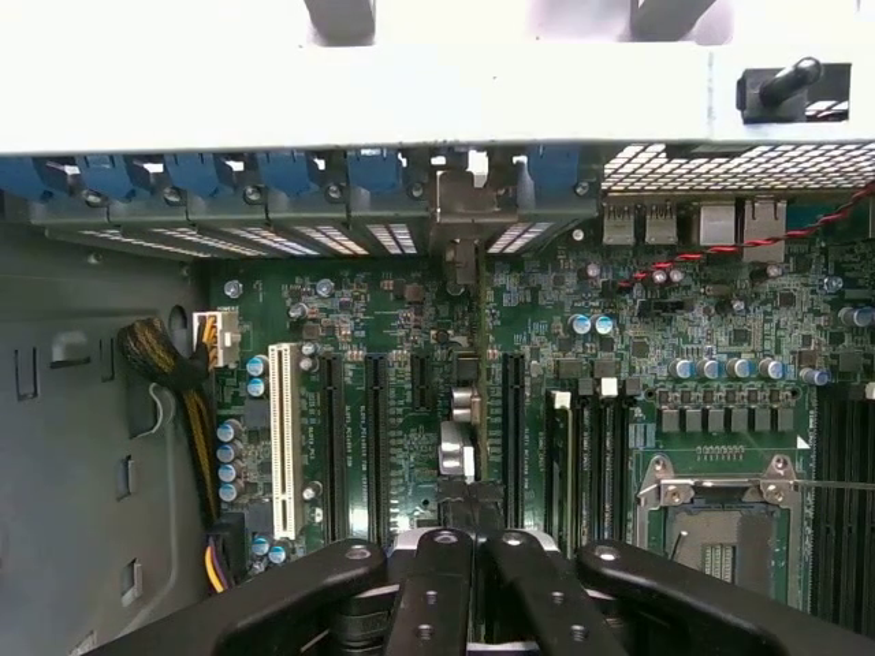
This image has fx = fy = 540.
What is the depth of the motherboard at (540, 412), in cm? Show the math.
Physical size ≈ 28.3 cm
Endpoints: (217, 404), (840, 420)
Size in the image = √((840 - 217)² + (420 - 404)²) = 623 px
Distance from the camera = focal length × physical size / size in the image = 540 × 28.3 / 623 = 24.5 cm
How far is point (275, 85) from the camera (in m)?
0.09
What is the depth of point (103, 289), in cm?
17.6
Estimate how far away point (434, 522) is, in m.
0.25
